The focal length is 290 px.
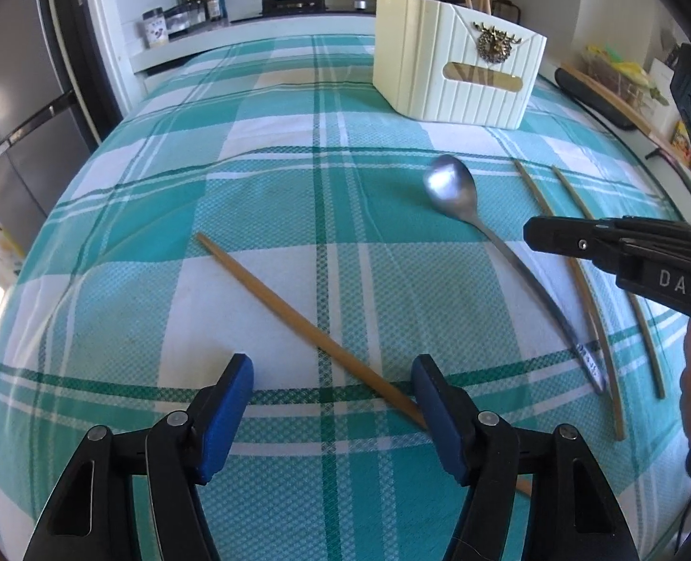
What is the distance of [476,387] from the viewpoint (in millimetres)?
116

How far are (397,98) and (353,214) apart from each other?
0.16 metres

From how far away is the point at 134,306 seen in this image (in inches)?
5.13

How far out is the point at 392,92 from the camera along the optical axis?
0.25 meters

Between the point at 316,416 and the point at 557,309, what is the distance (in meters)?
0.14

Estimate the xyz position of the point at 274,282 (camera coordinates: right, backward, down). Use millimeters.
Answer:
(-35, -142, 1)

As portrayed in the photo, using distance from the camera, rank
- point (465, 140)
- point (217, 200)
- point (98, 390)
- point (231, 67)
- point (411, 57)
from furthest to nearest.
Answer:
point (231, 67), point (465, 140), point (411, 57), point (217, 200), point (98, 390)

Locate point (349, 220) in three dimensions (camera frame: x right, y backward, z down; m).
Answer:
(0.002, -0.167, -0.035)

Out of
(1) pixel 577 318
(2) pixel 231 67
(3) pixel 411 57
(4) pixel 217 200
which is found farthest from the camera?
(2) pixel 231 67

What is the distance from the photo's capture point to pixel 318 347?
0.12 meters

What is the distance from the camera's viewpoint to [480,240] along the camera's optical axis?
0.16 metres

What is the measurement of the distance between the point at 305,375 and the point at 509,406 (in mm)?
94

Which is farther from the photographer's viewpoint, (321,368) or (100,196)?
(100,196)

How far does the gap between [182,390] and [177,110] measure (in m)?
0.33

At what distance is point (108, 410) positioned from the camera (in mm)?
98

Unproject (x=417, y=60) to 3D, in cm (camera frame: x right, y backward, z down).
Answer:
(6.5, -19.8, -19.0)

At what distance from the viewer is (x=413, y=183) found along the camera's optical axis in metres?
0.19

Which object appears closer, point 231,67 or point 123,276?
point 123,276

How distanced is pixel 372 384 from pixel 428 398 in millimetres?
27

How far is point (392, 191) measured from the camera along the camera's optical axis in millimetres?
184

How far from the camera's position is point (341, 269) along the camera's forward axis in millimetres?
148

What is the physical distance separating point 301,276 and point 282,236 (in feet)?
0.10
